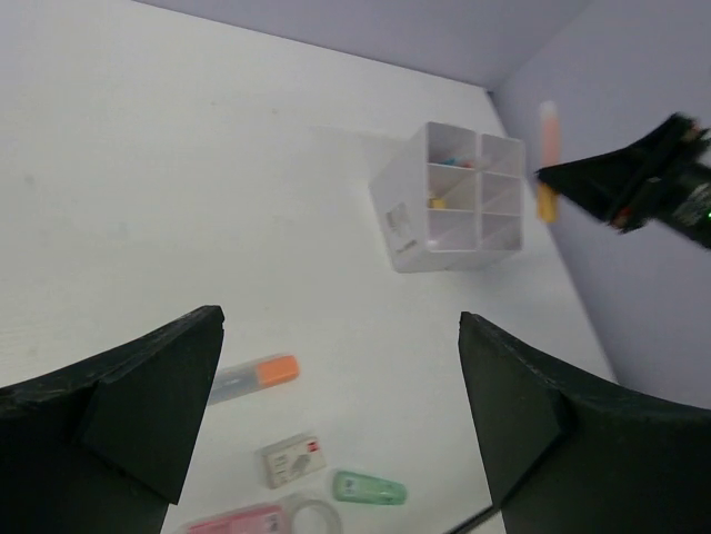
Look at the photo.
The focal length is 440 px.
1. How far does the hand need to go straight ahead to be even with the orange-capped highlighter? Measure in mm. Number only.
106
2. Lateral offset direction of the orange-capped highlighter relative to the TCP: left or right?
left
